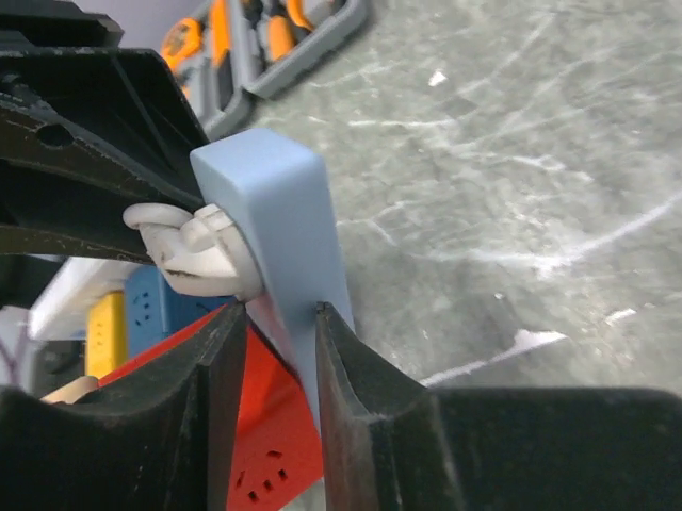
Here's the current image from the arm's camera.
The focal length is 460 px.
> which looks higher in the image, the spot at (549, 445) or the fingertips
The fingertips are higher in the image.
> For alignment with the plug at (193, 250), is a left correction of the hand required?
Yep
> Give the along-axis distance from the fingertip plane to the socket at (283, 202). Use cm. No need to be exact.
Around 1 cm forward.
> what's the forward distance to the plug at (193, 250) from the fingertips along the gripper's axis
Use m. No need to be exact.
Something like 0.01 m.
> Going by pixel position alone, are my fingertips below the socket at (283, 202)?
Yep.
